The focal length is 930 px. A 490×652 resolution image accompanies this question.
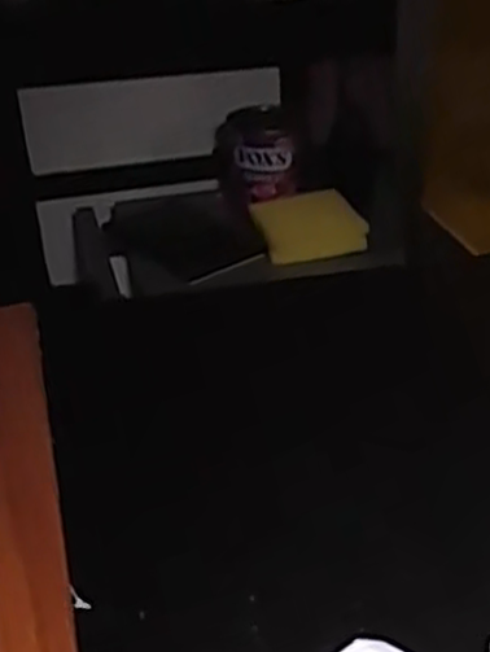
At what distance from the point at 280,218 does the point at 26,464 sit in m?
0.681

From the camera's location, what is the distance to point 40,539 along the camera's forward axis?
31.1 centimetres

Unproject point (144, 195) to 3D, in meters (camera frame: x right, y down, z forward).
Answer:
(-0.122, -0.160, 1.173)

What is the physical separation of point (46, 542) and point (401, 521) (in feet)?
1.652

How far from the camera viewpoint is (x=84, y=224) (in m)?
1.179

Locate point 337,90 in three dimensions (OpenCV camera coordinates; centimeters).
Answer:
(11.5, -28.9, 116.6)

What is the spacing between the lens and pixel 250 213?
1.012m

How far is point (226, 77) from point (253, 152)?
7.61 inches

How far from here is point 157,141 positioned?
4.093ft

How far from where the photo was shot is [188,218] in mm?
1112

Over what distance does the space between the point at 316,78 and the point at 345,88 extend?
5.2cm

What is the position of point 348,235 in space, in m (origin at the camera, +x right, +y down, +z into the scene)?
(0.106, -0.092, 0.959)

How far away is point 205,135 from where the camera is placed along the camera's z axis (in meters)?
1.250

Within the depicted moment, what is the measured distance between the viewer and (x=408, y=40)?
108.0 cm

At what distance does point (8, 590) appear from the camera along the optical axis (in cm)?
29.8

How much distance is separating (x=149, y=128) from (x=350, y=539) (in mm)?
668

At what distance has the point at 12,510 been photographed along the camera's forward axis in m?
0.325
